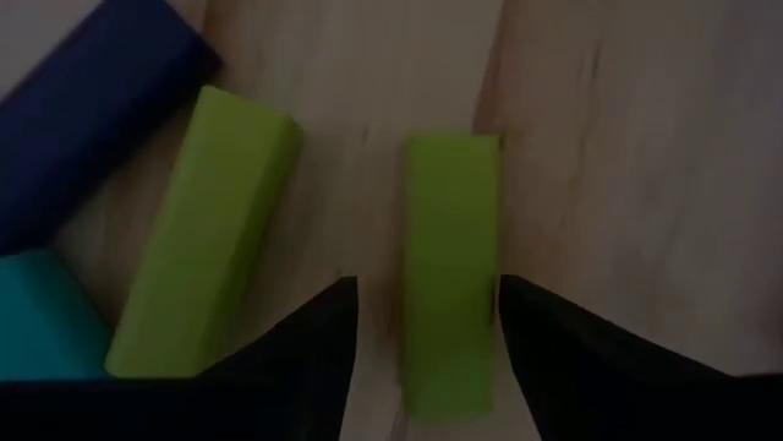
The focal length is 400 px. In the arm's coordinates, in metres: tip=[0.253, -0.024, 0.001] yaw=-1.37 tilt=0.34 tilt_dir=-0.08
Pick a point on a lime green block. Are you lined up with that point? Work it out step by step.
Lime green block: at (452, 245)
Where the gripper would land: (430, 293)
Error right in the image ≈ 0.004 m
Error up in the image ≈ 0.014 m
Image right, in the arm's axes = (cos(yaw), sin(yaw)) = (cos(-1.37), sin(-1.37)) = (0.199, -0.980)
Image up, in the arm's axes = (-sin(yaw), cos(yaw)) = (0.980, 0.199)
Move = error right * image right + error up * image up = 0.004 * (0.199, -0.980) + 0.014 * (0.980, 0.199) = (0.015, -0.001) m
Goal = tip + move = (0.253, -0.024) + (0.015, -0.001) = (0.268, -0.025) m
Length of the move = sqrt(0.015^2 + (-0.001)^2) = 0.015 m
Lined up (within 0.02 m)? 0.015 < 0.02, so yes
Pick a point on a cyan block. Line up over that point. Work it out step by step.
Cyan block: at (36, 320)
Where the gripper would land: (430, 293)
Error right in the image ≈ -0.100 m
Error up in the image ≈ -0.004 m
Image right, in the arm's axes = (cos(yaw), sin(yaw)) = (cos(-1.37), sin(-1.37)) = (0.199, -0.980)
Image up, in the arm's axes = (-sin(yaw), cos(yaw)) = (0.980, 0.199)
Move = error right * image right + error up * image up = -0.100 * (0.199, -0.980) + (-0.004) * (0.980, 0.199) = (-0.024, 0.097) m
Goal = tip + move = (0.253, -0.024) + (-0.024, 0.097) = (0.229, 0.073) m
Length of the move = sqrt((-0.024)^2 + 0.097^2) = 0.100 m
Lined up to begin with (within 0.02 m)? 0.100 >= 0.02, so no
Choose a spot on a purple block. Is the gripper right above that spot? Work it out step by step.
Purple block: at (85, 110)
Where the gripper would land: (430, 293)
Error right in the image ≈ -0.085 m
Error up in the image ≈ 0.047 m
Image right, in the arm's axes = (cos(yaw), sin(yaw)) = (cos(-1.37), sin(-1.37)) = (0.199, -0.980)
Image up, in the arm's axes = (-sin(yaw), cos(yaw)) = (0.980, 0.199)
Move = error right * image right + error up * image up = -0.085 * (0.199, -0.980) + 0.047 * (0.980, 0.199) = (0.029, 0.093) m
Goal = tip + move = (0.253, -0.024) + (0.029, 0.093) = (0.282, 0.069) m
Length of the move = sqrt(0.029^2 + 0.093^2) = 0.097 m
Lined up (within 0.02 m)? 0.097 >= 0.02, so no
